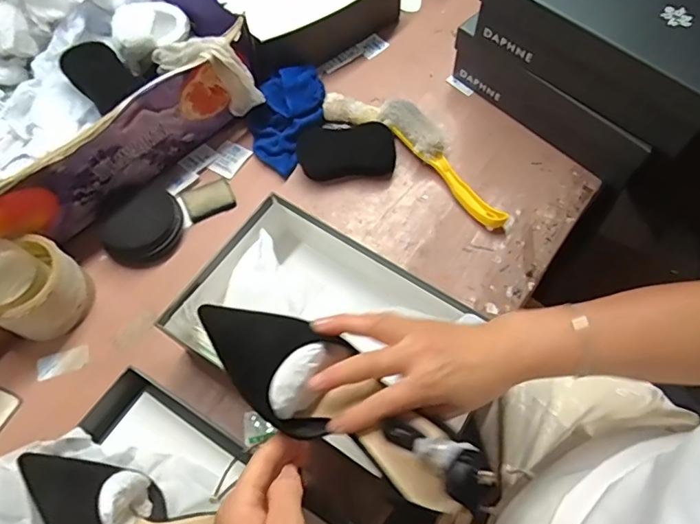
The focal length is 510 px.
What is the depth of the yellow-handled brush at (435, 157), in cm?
68.3
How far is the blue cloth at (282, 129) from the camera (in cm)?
69.9
